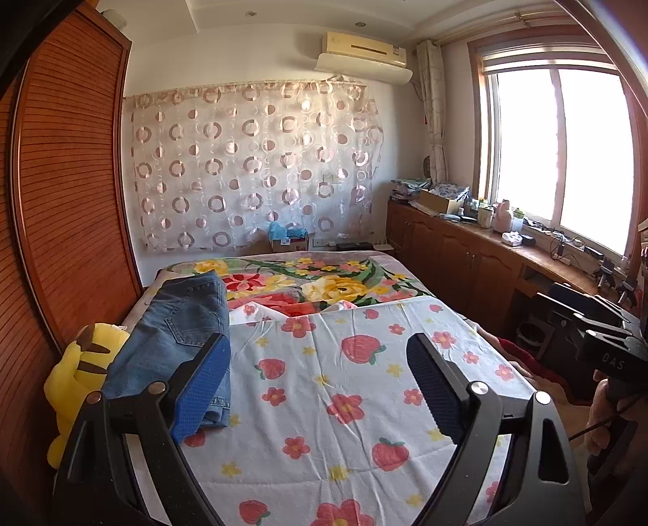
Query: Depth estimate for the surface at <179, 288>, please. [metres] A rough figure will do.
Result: Depth: 0.41 m.
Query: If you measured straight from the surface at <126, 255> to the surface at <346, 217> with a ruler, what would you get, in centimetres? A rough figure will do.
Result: approx 177 cm
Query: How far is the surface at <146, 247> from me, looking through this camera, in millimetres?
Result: I'd estimate 1838 mm.
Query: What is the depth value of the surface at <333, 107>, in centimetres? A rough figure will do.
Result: 179 cm.
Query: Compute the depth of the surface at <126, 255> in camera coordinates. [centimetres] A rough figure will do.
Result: 97 cm from the camera.
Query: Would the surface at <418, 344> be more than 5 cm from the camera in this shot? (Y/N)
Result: Y.
